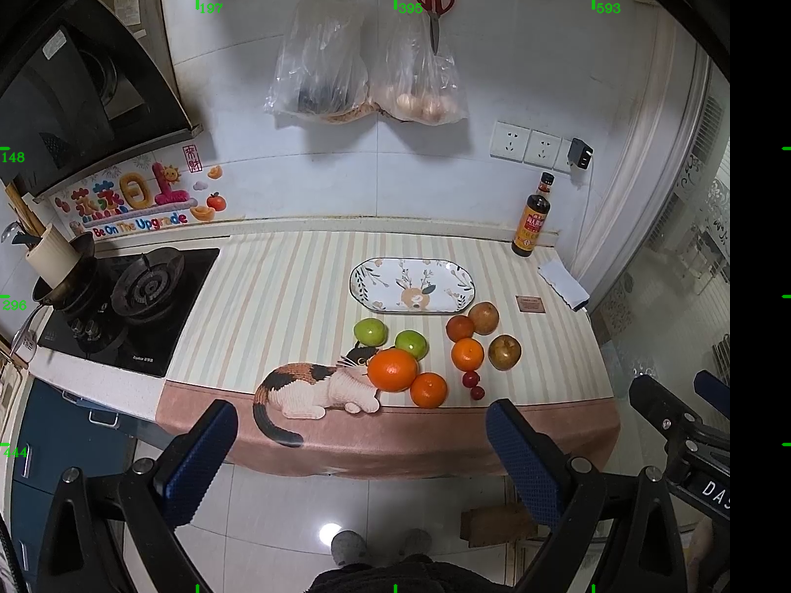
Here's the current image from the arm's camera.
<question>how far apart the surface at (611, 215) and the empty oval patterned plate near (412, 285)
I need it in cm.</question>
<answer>55.0</answer>
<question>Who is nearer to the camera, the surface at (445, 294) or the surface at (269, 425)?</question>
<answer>surface at (269, 425)</answer>
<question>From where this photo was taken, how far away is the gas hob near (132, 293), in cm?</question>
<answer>64.3</answer>
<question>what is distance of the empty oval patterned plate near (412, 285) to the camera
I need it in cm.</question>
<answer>66.8</answer>
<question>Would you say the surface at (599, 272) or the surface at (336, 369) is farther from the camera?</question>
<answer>surface at (599, 272)</answer>
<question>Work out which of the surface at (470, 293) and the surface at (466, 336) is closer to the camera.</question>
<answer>surface at (466, 336)</answer>
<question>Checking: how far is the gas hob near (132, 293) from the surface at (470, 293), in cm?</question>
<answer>86.2</answer>
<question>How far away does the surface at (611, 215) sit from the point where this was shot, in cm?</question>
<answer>53.7</answer>
